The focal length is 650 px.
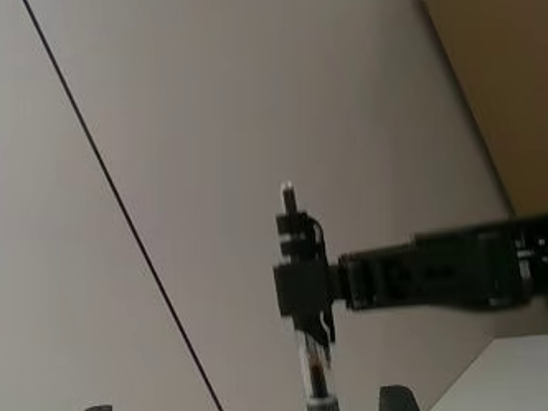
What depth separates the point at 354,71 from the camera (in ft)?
2.63

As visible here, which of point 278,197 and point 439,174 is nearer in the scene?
point 278,197

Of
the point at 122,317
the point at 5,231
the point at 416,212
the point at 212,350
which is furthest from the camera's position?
the point at 416,212

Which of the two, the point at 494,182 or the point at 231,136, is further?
the point at 494,182

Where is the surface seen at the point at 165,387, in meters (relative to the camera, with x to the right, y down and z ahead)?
(-0.095, 0.158, 0.562)

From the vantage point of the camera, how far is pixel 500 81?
855mm

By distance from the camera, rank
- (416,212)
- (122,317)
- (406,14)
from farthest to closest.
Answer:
1. (406,14)
2. (416,212)
3. (122,317)

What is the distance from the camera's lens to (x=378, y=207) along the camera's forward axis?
0.78 metres

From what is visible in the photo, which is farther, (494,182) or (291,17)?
(494,182)

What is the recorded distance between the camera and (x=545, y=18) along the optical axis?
0.79 meters

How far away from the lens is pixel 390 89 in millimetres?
834

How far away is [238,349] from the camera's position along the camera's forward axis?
2.025ft

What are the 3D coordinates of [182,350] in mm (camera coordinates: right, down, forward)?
(-83, 130, 581)

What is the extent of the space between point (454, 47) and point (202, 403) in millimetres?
578

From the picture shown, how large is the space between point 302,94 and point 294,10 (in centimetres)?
10.5

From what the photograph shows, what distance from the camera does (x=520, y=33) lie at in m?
0.82

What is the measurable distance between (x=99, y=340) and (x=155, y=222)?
0.396 ft

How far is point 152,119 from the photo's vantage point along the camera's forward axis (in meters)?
0.62

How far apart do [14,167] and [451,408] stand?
1.728 ft

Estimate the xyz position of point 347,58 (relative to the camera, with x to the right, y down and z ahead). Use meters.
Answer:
(0.088, -0.179, 0.800)

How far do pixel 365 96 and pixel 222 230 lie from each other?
0.921 ft

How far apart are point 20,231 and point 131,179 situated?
11.5cm

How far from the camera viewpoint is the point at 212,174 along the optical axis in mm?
644
